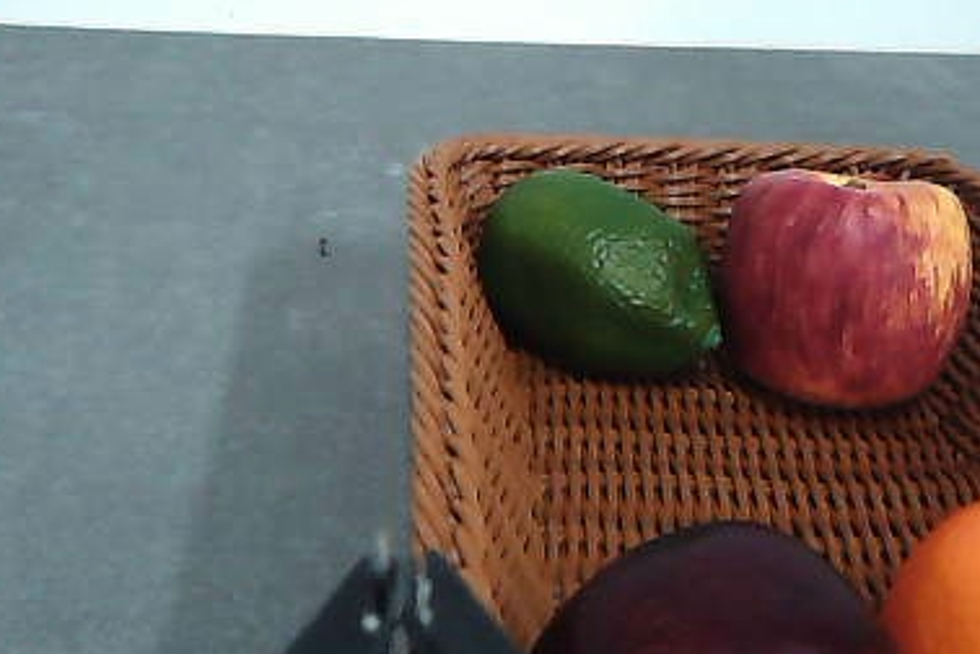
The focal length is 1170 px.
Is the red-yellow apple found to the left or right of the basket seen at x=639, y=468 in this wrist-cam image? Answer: right
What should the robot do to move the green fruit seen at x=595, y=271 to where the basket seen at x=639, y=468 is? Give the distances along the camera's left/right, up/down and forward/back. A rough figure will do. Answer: 1 cm to the right, then 6 cm down, then 1 cm back
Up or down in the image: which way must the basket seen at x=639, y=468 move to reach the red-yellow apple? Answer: up
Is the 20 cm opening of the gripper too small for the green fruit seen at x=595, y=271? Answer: nope
